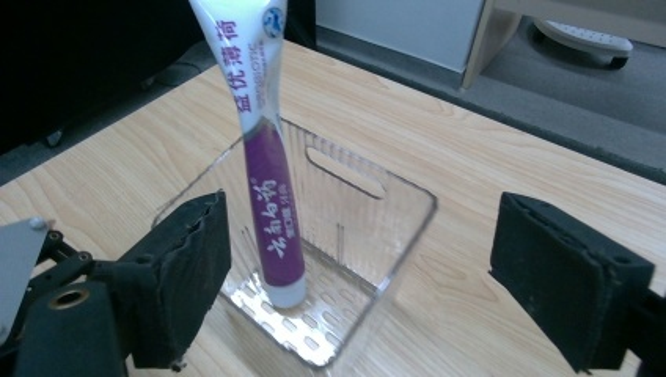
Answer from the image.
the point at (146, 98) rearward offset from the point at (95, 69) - 20.1 cm
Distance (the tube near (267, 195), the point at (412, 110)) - 25.1 cm
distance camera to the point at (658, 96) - 129.8 cm
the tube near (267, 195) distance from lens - 18.0 cm
